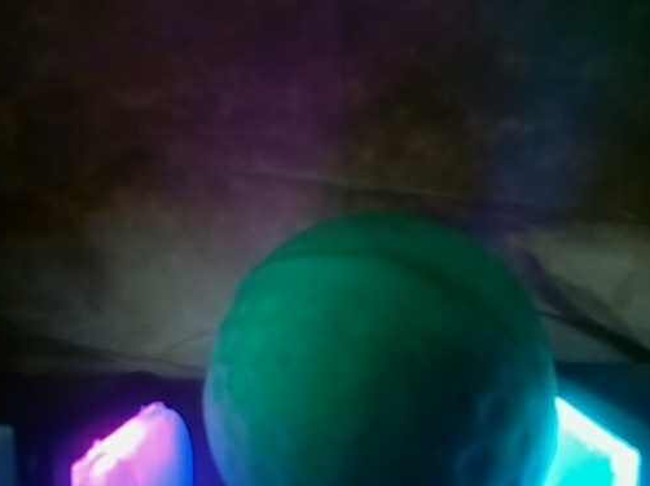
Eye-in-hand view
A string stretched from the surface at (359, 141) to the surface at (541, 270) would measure 3.6cm.
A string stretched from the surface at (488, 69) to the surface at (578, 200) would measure 2.4cm.
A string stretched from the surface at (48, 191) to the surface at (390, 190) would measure 5.4cm.
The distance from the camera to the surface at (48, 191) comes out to 6.7cm.
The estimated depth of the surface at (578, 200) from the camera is 6.3cm.
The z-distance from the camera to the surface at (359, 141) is 6.3cm.
